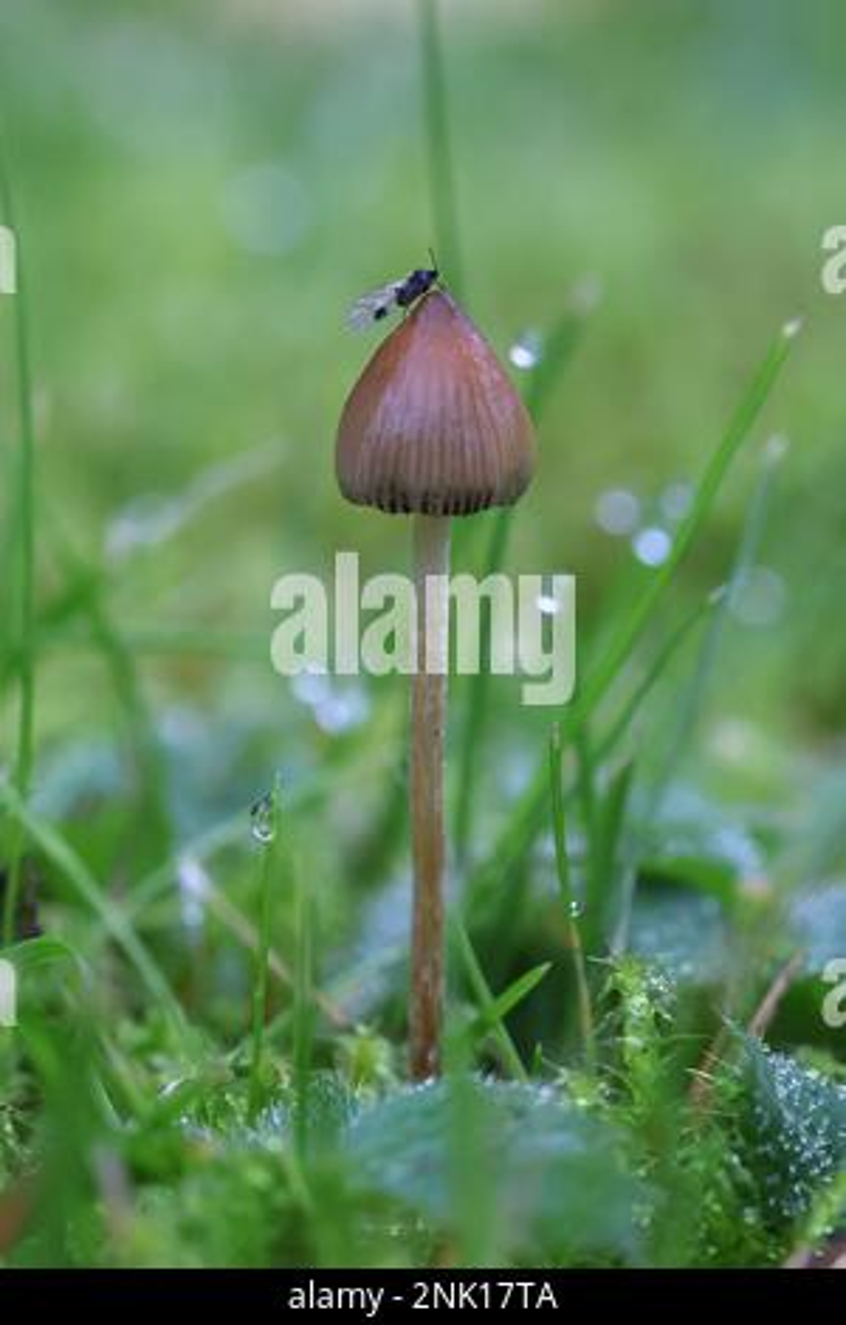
Tip to tip, the mushroom at column 432, row 475 measures about 0.049 m.
Comparing the small fly on mushroom cap at column 393, row 297 with the blade of grass at column 494, row 562, the nearer to the camera is the small fly on mushroom cap.
The real-world width of the mushroom at column 432, row 475 is close to 0.010 m.
In this photo, of the mushroom stem at column 427, row 793 and the green leaf at column 514, row 1160, the one closer to the camera is the green leaf.
